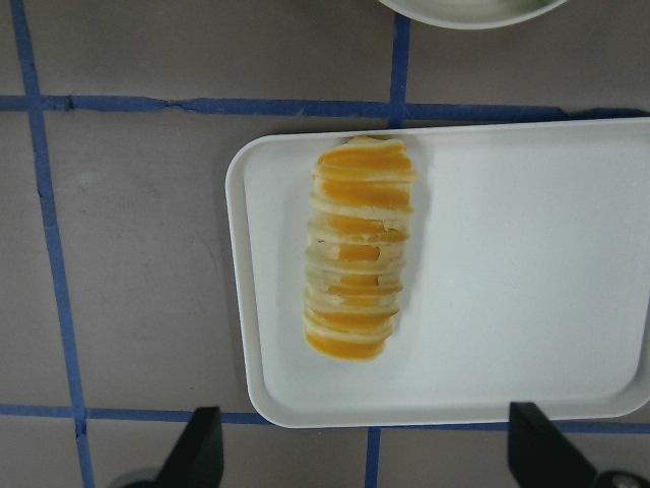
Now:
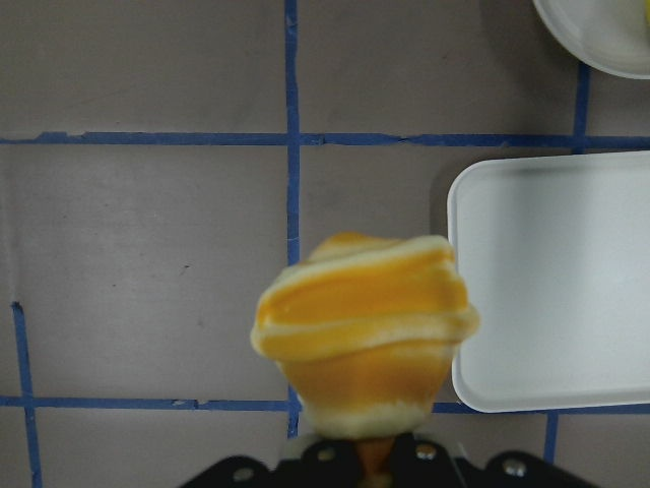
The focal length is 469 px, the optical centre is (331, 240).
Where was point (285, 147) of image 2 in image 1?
[25, 114]
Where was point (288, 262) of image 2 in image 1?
[49, 256]
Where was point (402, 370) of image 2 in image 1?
out of view
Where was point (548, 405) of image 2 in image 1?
[367, 421]
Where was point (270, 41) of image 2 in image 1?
out of view
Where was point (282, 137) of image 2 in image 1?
[20, 101]
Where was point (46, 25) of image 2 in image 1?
out of view
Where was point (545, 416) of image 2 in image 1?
[367, 430]
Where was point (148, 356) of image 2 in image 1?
out of view
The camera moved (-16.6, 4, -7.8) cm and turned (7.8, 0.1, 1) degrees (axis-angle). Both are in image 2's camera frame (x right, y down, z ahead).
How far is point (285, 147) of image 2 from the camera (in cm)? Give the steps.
Match in image 1: (25, 114)
Lens distortion: small
With the camera's turn undone = (25, 114) rotated by (-7.8, -0.1, -1) degrees = (30, 186)
Disparity in x = 30 - 285 = -255 px
Pixels from centre = 30 - 331 = -301 px
Depth = (focal length × move right - pixels from centre × move ahead) / disparity = (469 × (-16.6) - (-301) × (-7.8)) / (-255) = (-7785.4 - 2347.8) / (-255) = -10133.2 / (-255) = 39.7 cm
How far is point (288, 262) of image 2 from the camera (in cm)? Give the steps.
Match in image 1: (49, 256)
Lens distortion: small
With the camera's turn undone = (49, 256) rotated by (-7.8, -0.1, -1) degrees = (45, 326)
Disparity in x = 45 - 288 = -243 px
Pixels from centre = 45 - 331 = -286 px
Depth = (focal length × move right - pixels from centre × move ahead) / disparity = (469 × (-16.6) - (-286) × (-7.8)) / (-243) = (-7785.4 - 2230.8) / (-243) = -10016.2 / (-243) = 41.2 cm
